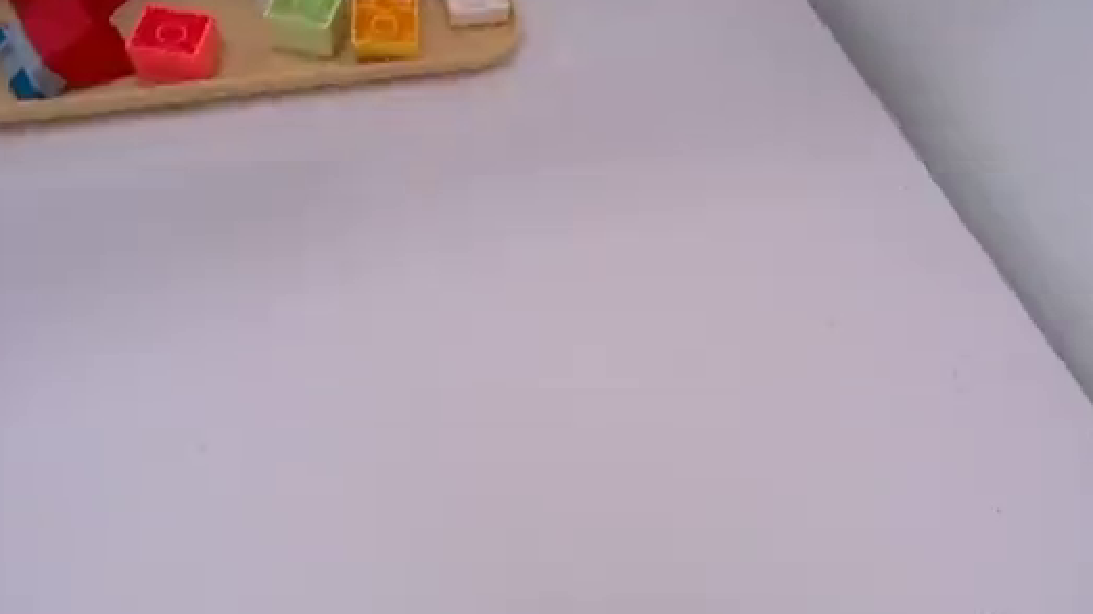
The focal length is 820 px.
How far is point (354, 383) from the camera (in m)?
0.34
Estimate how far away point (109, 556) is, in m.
0.29
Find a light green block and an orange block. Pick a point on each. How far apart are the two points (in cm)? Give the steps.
Light green block: pixel (306, 11), depth ≈ 40.4 cm
Orange block: pixel (385, 28), depth ≈ 41.0 cm
Offset in the image plane ≈ 3.8 cm
Depth offset = 41.0 − 40.4 = 0.6 cm
Distance = √(offset in the image plane² + depth offset²) = √(3.8² + 0.6²) = 3.8 cm
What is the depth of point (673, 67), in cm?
46.1
